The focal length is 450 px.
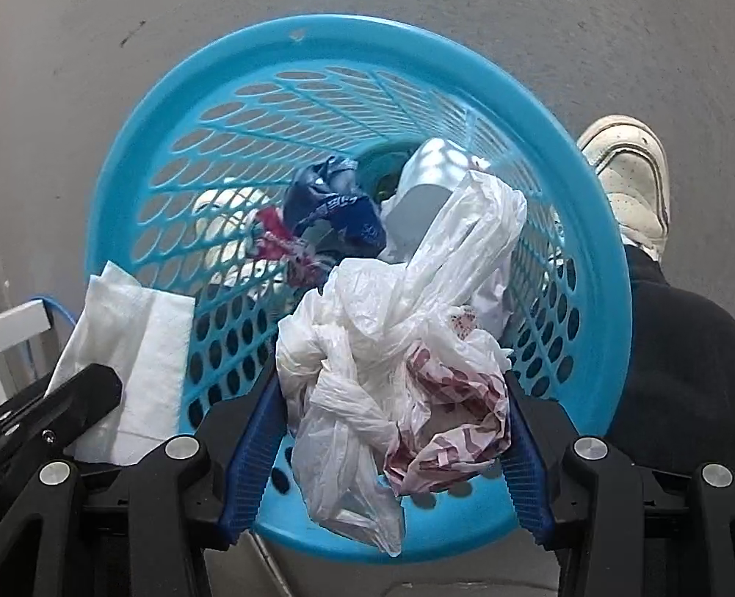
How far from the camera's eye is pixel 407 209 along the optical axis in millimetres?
296

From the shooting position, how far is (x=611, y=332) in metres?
0.15

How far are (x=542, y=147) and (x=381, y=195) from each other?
25.4 centimetres

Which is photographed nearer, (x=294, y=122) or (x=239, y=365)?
(x=294, y=122)

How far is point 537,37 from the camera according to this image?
32.8 cm

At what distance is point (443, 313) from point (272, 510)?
0.678 feet

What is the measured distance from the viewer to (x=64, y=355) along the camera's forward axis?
0.15m

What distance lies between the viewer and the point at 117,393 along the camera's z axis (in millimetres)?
148

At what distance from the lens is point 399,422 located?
9.4cm

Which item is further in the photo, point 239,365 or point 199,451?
point 239,365

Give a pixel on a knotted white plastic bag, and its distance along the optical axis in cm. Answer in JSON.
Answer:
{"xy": [389, 347], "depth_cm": 9.8}

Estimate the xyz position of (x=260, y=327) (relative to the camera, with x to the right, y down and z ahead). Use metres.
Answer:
(-0.083, 0.024, 0.344)

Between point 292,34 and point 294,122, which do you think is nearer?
point 292,34

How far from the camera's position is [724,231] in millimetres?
328

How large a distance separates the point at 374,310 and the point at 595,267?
0.306 ft

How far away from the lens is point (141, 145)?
18.8cm

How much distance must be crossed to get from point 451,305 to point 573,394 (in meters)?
0.11

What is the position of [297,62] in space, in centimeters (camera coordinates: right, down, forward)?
(-2.9, -9.4, 16.1)
